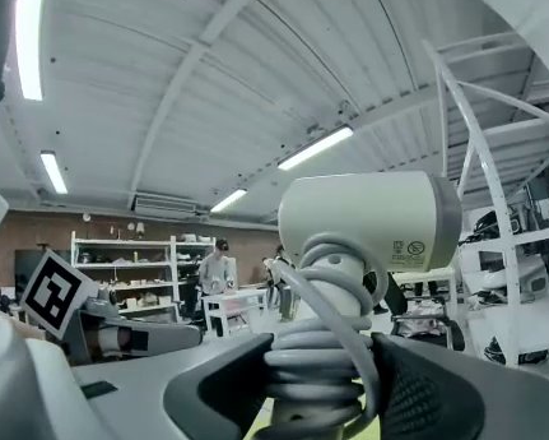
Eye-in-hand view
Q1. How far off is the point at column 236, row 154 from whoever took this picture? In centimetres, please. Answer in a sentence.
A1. The z-distance from the camera to the point at column 236, row 154 is 308.5 centimetres.

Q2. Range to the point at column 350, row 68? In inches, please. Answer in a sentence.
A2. Along the camera's viewing axis, the point at column 350, row 68 is 63.5 inches out.

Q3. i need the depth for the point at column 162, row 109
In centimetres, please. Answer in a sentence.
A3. From the viewpoint of this photo, the point at column 162, row 109 is 180.3 centimetres away.

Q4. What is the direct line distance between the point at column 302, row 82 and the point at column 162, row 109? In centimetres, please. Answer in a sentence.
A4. Taking depth into account, the point at column 302, row 82 and the point at column 162, row 109 are 144.0 centimetres apart.

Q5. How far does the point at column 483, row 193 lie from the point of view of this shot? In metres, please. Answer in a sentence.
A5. The point at column 483, row 193 has a depth from the camera of 0.955 metres.

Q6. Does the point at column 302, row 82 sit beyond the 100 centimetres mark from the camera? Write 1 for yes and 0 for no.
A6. 1

